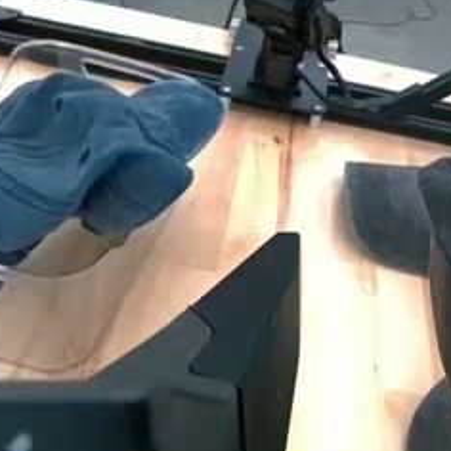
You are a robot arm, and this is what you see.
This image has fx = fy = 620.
**At what distance from the camera does the stitched brim at (390, 220) appear (cm)?**
57.0cm

**How wide is the stitched brim at (390, 220), so I know how far to open the claw (cm)?**
7.3cm

**Need depth of the blue hat at (81, 150) from the camera. Answer in cm.**
39.5cm

